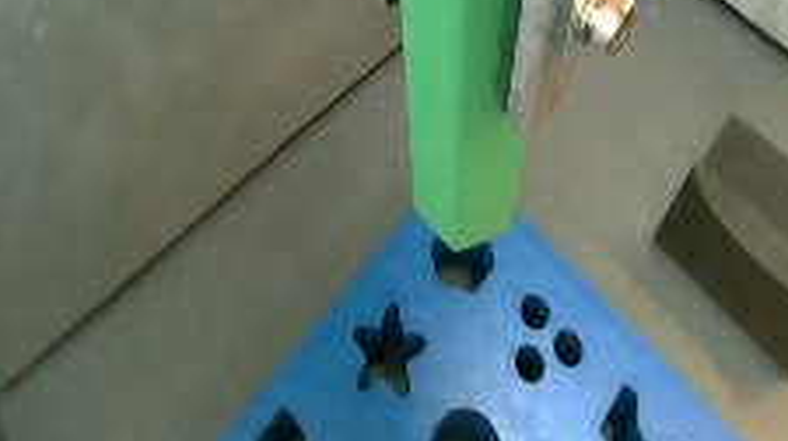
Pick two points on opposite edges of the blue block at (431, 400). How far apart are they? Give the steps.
Actual size ≈ 26.9 cm
Edge pixels: (253, 400), (702, 400)
Size in the image = 702 − 253 = 449 px
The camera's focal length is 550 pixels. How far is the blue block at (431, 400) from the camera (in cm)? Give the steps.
Distance from the camera = focal length × actual size / size in the image = 550 × 26.9 / 449 = 33.0 cm
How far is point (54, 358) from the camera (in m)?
0.374
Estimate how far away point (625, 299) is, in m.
0.414
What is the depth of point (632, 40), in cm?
53.8
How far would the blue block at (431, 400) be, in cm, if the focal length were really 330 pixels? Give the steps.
Distance from the camera = focal length × actual size / size in the image = 330 × 26.9 / 449 = 19.8 cm
